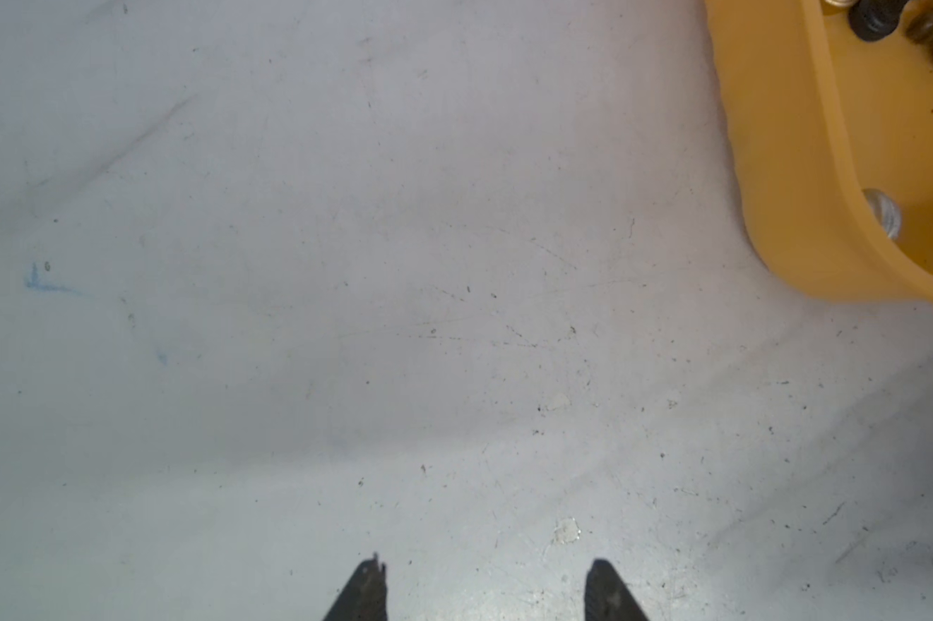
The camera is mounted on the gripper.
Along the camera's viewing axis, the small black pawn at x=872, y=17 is 8.1 inches out.
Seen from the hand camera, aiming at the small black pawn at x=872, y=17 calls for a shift up.
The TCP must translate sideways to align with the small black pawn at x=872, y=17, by 6.9 inches right.
